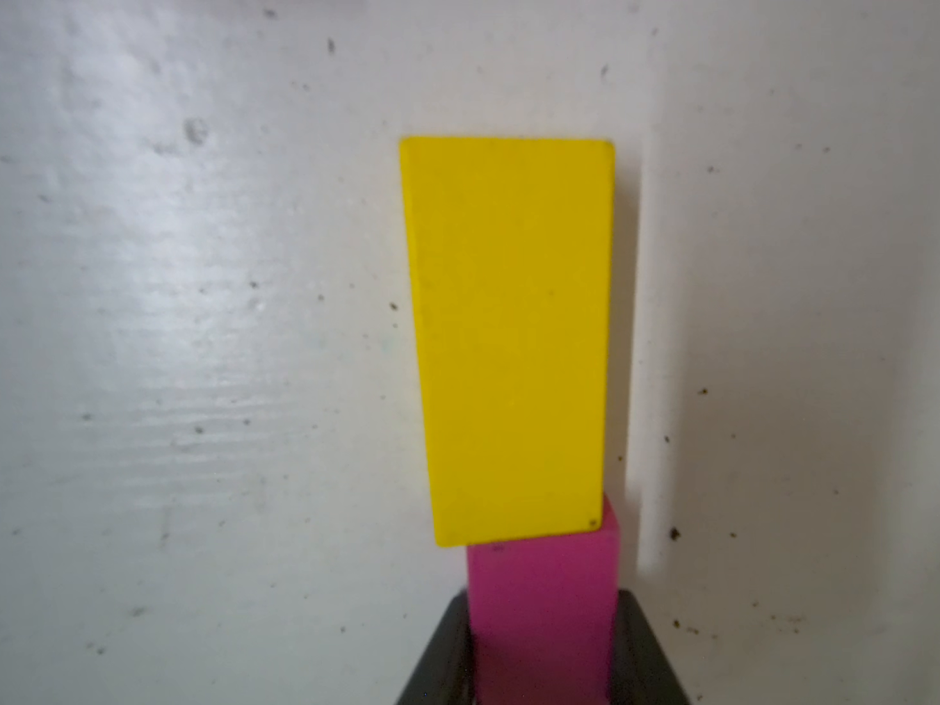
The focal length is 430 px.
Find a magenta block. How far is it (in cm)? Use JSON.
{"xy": [543, 585], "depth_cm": 8.1}
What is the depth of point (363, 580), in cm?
9.3
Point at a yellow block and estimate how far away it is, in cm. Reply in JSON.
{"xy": [508, 203], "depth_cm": 6.2}
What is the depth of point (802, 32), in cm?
7.5
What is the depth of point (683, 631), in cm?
11.5
